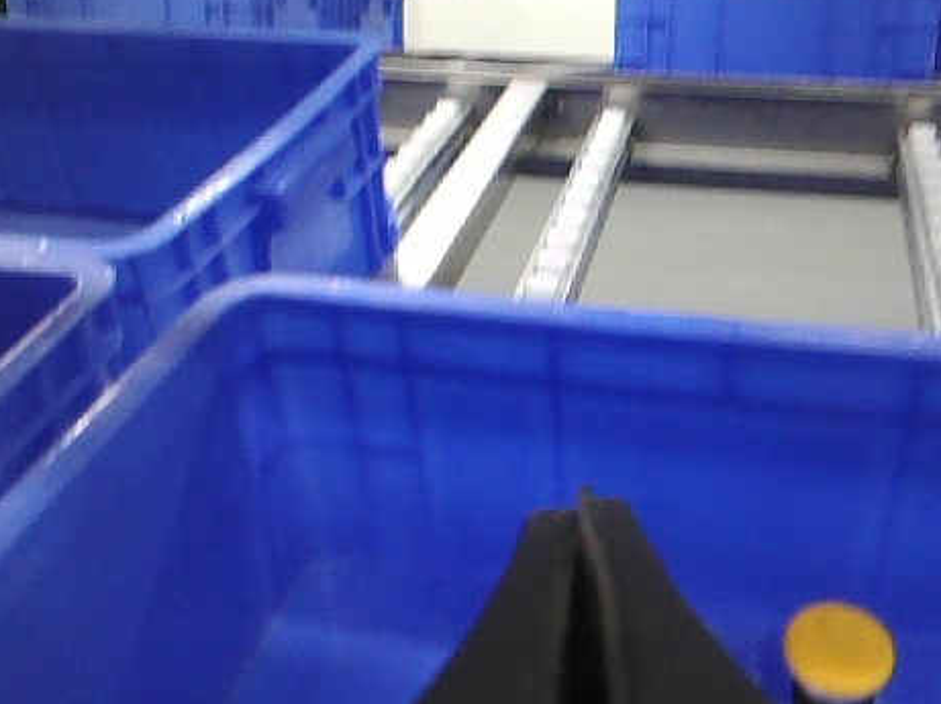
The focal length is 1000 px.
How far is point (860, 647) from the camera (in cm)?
35.8
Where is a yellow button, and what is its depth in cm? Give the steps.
Position in the image: (839, 651)
Endpoints: (784, 651), (895, 651)
Span in pixels = 895 - 784 = 111 px
Physical span ~ 3.8 cm
Distance = focal length * physical span / span in pixels = 1000 * 3.8 / 111 = 34.2 cm
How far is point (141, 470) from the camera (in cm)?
36.2
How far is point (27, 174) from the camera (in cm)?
82.1
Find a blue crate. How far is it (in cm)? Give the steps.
Position in the image: (690, 15)
Endpoints: (618, 14), (938, 23)
Span in pixels = sqrt((938 - 618)**2 + (23 - 14)**2) = 320 px
Physical span ~ 42.6 cm
Distance = focal length * physical span / span in pixels = 1000 * 42.6 / 320 = 133.1 cm
